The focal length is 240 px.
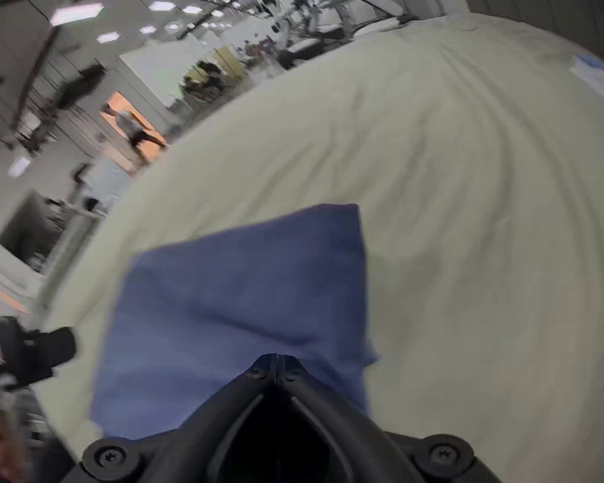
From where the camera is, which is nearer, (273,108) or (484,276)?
(484,276)

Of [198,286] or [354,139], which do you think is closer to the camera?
[198,286]

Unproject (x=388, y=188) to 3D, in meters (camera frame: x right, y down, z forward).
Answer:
(0.063, -0.039, 0.166)

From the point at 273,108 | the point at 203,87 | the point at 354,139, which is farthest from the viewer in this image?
the point at 203,87

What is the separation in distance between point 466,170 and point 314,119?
21.5 cm

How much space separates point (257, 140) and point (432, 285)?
0.330 metres

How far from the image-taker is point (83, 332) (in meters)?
0.297

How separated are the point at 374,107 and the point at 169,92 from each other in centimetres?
808.4

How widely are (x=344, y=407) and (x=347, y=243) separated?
0.315 ft

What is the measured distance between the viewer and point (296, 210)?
20.0cm

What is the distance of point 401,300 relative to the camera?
0.393 ft

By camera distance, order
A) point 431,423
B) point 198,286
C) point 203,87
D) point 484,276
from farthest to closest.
1. point 203,87
2. point 198,286
3. point 484,276
4. point 431,423

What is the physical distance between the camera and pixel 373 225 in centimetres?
15.5

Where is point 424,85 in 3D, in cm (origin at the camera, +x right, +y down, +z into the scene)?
(15.1, -18.6, 22.7)

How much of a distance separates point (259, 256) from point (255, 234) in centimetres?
2.7

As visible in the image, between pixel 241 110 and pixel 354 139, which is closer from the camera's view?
pixel 354 139

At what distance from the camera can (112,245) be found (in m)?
0.501

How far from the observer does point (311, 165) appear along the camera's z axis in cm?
23.0

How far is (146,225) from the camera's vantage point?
0.397 metres

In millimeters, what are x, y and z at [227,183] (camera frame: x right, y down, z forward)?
(-97, -78, 303)

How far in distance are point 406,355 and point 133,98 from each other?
8417mm

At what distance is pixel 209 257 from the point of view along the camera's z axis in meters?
0.206

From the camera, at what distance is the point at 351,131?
0.235 meters
